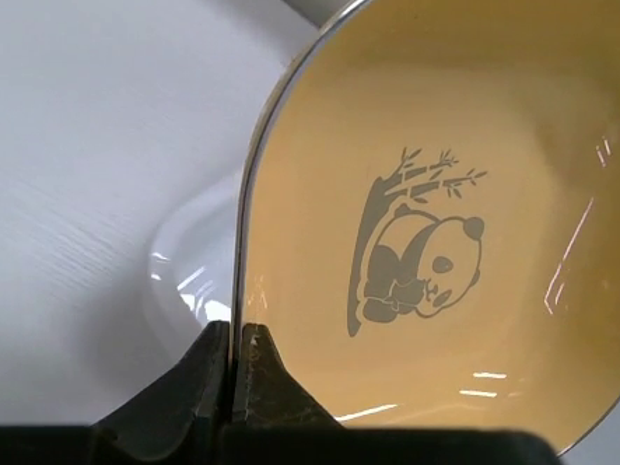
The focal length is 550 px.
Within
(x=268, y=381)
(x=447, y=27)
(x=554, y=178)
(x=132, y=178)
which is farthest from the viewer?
(x=132, y=178)

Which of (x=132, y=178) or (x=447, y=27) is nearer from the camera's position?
(x=447, y=27)

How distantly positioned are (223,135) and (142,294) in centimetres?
16.0

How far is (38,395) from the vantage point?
360 mm

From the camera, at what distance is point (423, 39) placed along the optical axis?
0.481ft

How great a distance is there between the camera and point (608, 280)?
0.194m

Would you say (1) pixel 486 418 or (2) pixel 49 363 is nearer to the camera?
(1) pixel 486 418

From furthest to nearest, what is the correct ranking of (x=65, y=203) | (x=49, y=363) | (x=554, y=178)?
(x=65, y=203)
(x=49, y=363)
(x=554, y=178)

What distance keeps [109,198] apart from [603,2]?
35.7cm

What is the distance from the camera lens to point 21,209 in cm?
38.7

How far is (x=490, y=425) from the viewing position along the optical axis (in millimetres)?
193

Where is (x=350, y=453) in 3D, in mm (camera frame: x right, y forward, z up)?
(2, 32, -13)

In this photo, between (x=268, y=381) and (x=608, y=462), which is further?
(x=608, y=462)

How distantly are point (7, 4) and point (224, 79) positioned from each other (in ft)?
0.599

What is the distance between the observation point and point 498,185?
0.571ft

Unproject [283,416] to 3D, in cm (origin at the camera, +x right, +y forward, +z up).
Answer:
(-0.4, 8.1, -2.8)

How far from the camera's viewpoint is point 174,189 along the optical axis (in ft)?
1.472

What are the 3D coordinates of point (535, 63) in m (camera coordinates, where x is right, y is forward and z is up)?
(0.062, 0.163, 0.047)

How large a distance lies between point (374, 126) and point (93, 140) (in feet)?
1.102

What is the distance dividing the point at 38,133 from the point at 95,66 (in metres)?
0.077

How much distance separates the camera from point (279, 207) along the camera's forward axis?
148 millimetres

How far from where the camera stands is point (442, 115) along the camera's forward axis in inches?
6.25

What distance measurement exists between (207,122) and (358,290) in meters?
0.349
